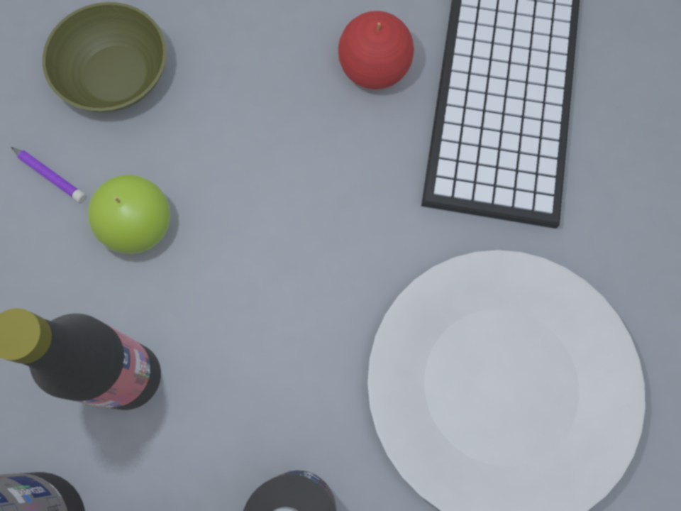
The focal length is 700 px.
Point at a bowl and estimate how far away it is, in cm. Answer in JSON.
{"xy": [104, 57], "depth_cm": 70.2}
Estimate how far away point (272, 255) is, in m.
0.65
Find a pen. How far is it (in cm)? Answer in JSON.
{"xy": [50, 174], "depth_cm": 66.1}
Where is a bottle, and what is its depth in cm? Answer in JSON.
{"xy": [80, 358], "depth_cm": 45.6}
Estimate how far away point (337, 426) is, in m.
0.61
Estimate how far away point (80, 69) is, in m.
0.69
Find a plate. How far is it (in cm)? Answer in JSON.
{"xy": [506, 386], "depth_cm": 61.8}
